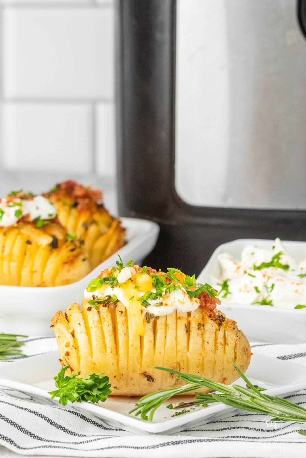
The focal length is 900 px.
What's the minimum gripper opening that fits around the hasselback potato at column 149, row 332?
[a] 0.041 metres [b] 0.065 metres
b
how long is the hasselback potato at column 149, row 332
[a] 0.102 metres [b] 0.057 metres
a
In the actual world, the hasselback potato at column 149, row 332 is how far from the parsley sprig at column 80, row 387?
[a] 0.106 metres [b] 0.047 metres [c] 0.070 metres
b
